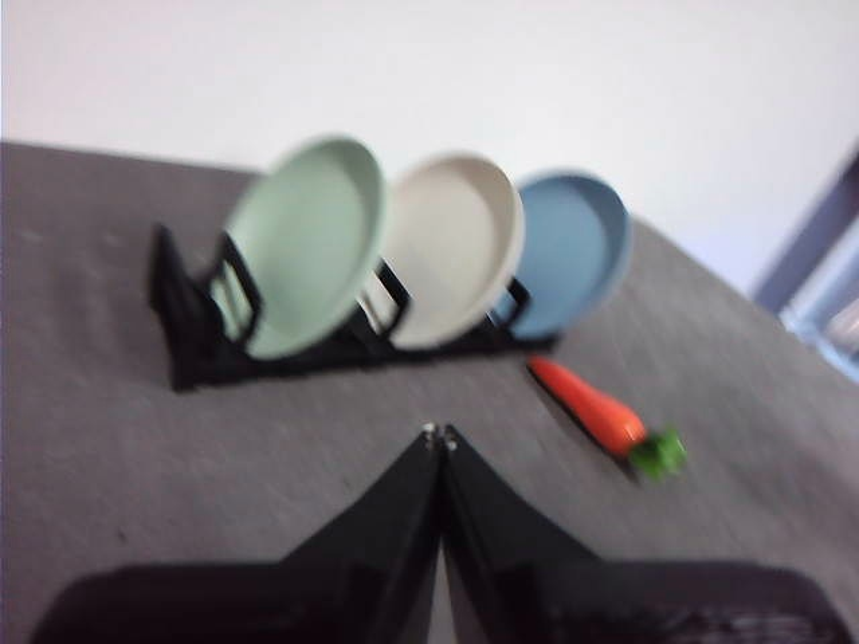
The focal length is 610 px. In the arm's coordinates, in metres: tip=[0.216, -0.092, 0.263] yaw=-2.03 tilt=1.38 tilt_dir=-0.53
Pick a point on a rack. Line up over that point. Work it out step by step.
Rack: pixel (203, 337)
Going straight down, the gripper lands: below the image
Gap right in the image ~ -0.123 m
Gap up in the image ~ 0.310 m
Image right, in the arm's axes = (cos(yaw), sin(yaw)) = (cos(-2.03), sin(-2.03)) = (-0.443, -0.896)
Image up, in the arm's axes = (-sin(yaw), cos(yaw)) = (0.896, -0.443)
Move = gap right * image right + gap up * image up = -0.123 * (-0.443, -0.896) + 0.310 * (0.896, -0.443) = (0.332, -0.027) m
Target = tip + move = (0.216, -0.092) + (0.332, -0.027) = (0.548, -0.119) m
Distance to move = sqrt(0.332**2 + (-0.027)**2) = 0.333 m
Lined up before moving (within 0.02 m)? 0.333 >= 0.02, so no
